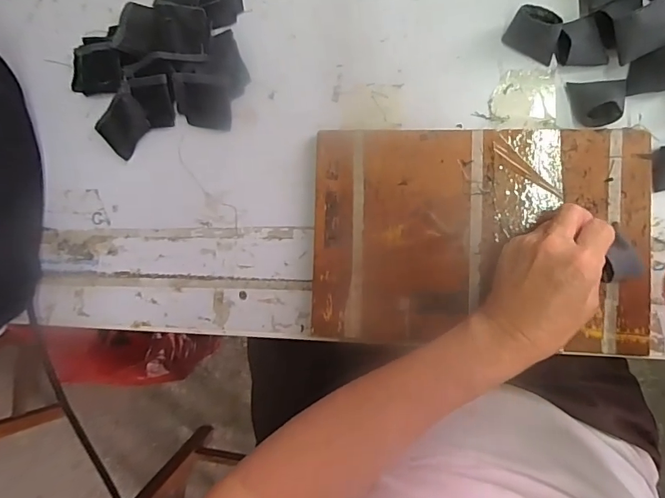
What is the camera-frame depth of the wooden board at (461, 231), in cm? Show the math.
Edge pixels: (313, 241), (650, 241)
Physical span across the view ≈ 27.9 cm
Span in pixels = 650 - 313 = 337 px
Focal length ≈ 450 px
Distance = focal length * physical span / span in pixels = 450 * 27.9 / 337 = 37.3 cm
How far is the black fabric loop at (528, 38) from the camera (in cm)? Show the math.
Edge pixels: (508, 26), (556, 50)
Physical span across the view ≈ 4.4 cm
Span in pixels = sqrt((556 - 508)^2 + (50 - 26)^2) = 54 px
Distance = focal length * physical span / span in pixels = 450 * 4.4 / 54 = 36.7 cm
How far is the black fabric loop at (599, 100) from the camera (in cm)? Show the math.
Edge pixels: (565, 90), (625, 90)
Physical span across the view ≈ 4.8 cm
Span in pixels = 625 - 565 = 60 px
Distance = focal length * physical span / span in pixels = 450 * 4.8 / 60 = 36.0 cm
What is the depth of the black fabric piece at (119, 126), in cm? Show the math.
Edge pixels: (138, 101), (109, 145)
Physical span across the view ≈ 5.0 cm
Span in pixels = sqrt((138 - 109)^2 + (145 - 101)^2) = 53 px
Distance = focal length * physical span / span in pixels = 450 * 5.0 / 53 = 42.5 cm
